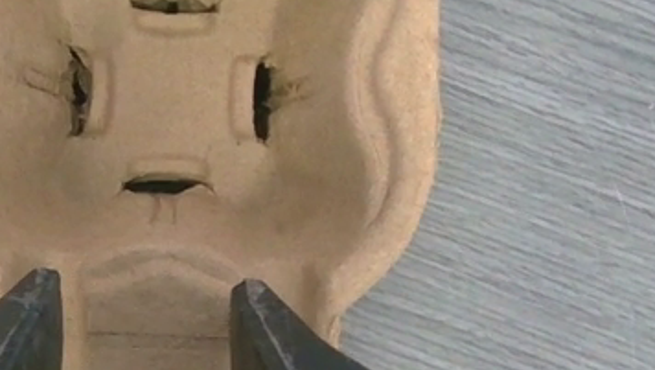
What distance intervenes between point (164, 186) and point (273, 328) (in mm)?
85

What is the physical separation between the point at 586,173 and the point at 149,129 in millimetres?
137

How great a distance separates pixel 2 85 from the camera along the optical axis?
156 millimetres

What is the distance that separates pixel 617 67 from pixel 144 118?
0.15 meters

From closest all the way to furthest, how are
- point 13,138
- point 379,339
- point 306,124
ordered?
point 13,138, point 306,124, point 379,339

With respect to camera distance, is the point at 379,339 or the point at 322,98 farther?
the point at 379,339

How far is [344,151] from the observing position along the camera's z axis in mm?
172

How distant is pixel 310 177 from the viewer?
0.18 meters

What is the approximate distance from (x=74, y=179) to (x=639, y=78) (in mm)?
175

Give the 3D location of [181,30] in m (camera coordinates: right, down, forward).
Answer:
(-0.037, -0.039, 0.196)

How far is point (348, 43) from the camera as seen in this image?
6.70 inches

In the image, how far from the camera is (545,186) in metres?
0.26

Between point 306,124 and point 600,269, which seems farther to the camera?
point 600,269

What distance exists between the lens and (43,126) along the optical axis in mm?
173

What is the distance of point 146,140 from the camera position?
189 millimetres

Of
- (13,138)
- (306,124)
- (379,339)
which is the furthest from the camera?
(379,339)

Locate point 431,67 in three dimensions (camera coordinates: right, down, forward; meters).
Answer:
(0.020, -0.024, 0.168)

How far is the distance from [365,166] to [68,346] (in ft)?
0.23

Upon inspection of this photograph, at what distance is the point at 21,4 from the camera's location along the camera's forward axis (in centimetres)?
16.5

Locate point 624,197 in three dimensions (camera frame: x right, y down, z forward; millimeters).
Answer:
(86, 4, 261)

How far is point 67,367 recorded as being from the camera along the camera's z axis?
0.465 feet

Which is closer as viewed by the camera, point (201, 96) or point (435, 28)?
point (435, 28)
